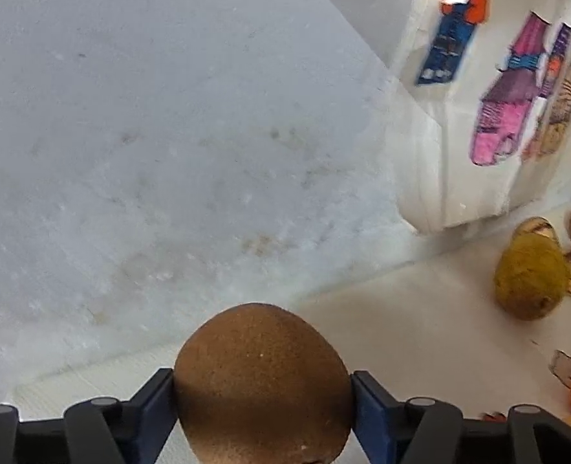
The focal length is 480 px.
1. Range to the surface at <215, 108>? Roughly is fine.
6 inches
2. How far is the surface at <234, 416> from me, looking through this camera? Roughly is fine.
5 inches
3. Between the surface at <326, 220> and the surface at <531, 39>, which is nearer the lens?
the surface at <326, 220>
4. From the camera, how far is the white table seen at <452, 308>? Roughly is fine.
11 inches
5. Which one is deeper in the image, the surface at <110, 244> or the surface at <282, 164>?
the surface at <282, 164>
